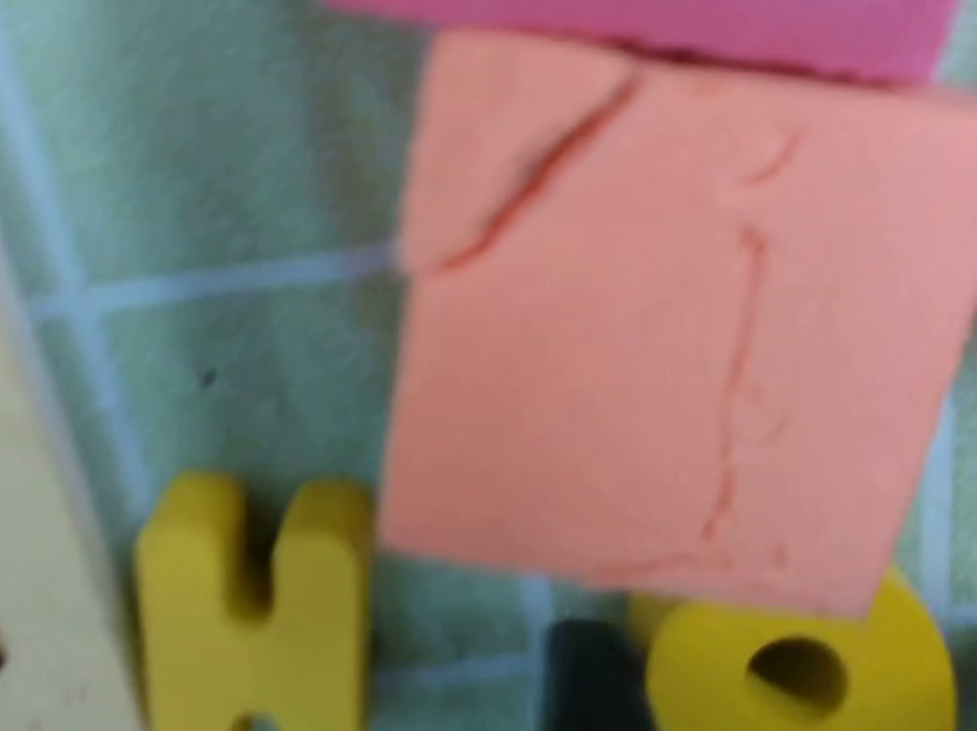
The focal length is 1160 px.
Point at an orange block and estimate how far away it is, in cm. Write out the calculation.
Pixel: (673, 311)
Endpoints: (645, 588), (714, 69)
Span in the image = √((714 - 645)² + (588 - 69)²) = 524 px
Physical span ≈ 3.6 cm
Distance = focal length × physical span / span in the image = 1160 × 3.6 / 524 = 8.0 cm
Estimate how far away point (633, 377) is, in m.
0.079
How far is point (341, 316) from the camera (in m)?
0.113
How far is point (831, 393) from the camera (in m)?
0.078
